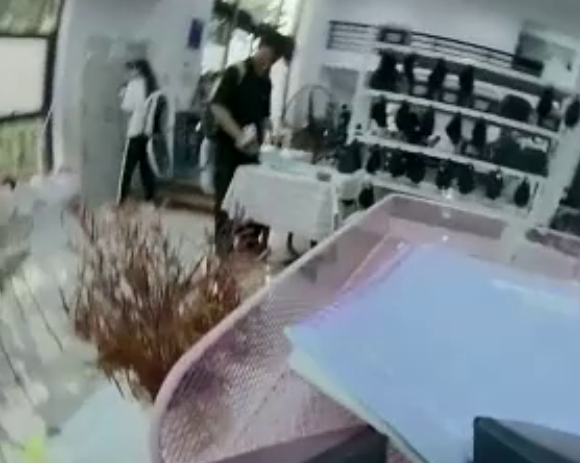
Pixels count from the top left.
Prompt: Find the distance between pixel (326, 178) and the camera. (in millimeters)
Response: 2089

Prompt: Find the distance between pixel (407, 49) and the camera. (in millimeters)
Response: 2478

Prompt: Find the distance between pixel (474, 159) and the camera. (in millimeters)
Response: 2460

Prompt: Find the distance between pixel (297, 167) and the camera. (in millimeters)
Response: 2302

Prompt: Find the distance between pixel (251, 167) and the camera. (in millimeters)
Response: 2216

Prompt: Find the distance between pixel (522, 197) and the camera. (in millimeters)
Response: 2254

